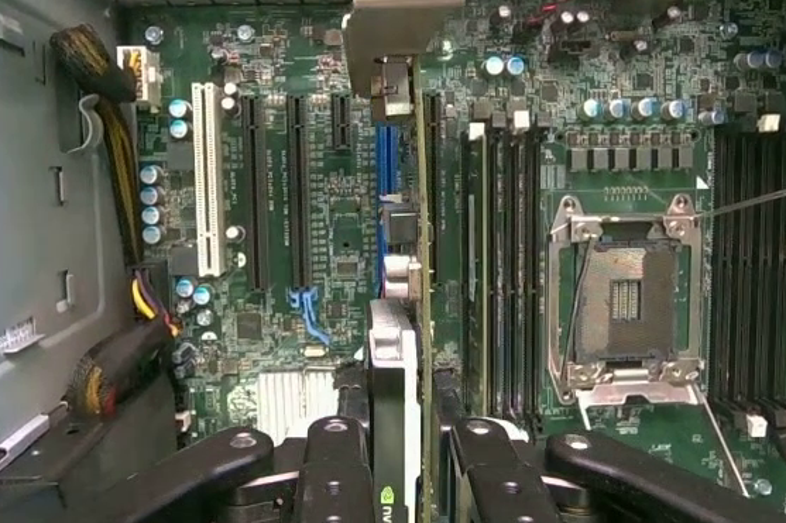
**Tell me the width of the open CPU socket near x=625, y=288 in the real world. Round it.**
approx. 8 centimetres

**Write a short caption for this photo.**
Robot gripper working inside an open computer

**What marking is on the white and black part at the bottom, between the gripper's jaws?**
A green logo with white lettering

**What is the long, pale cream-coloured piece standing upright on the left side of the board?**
An expansion card slot

